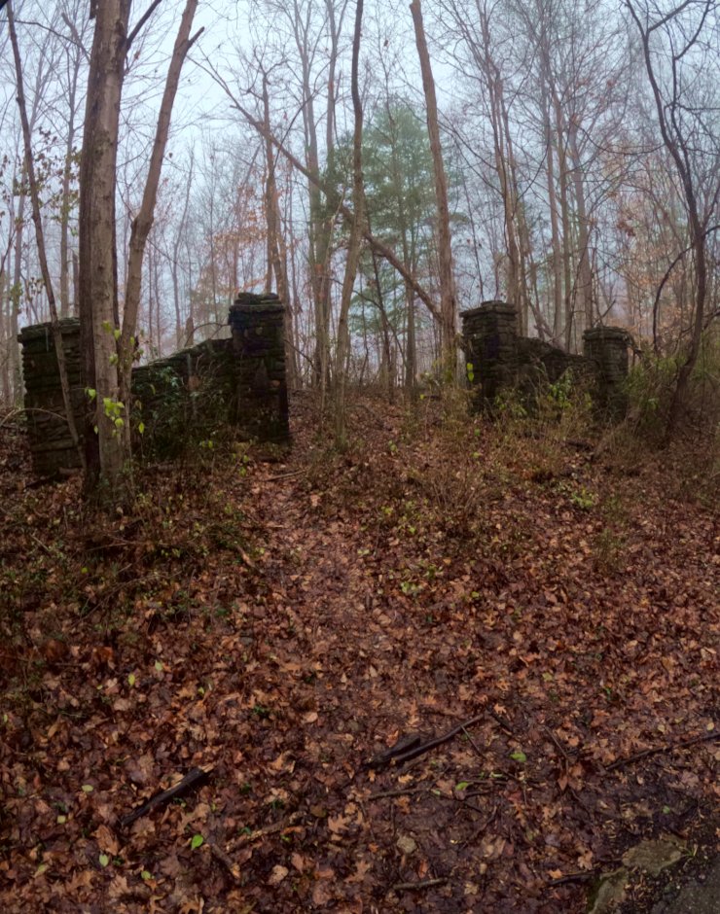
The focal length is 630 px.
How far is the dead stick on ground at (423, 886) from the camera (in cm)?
350.0
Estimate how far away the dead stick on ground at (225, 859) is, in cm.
357.8
